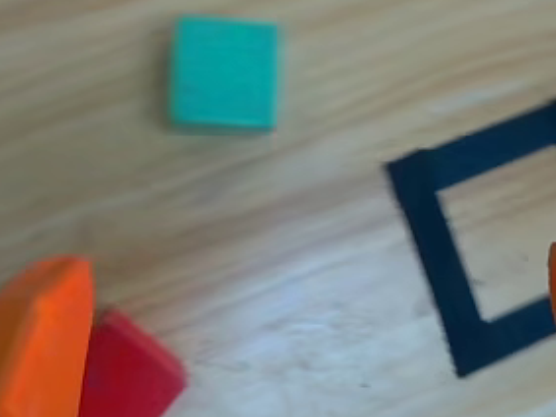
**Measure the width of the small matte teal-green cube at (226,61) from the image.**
4.0cm.

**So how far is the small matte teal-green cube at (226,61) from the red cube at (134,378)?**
12.2cm.

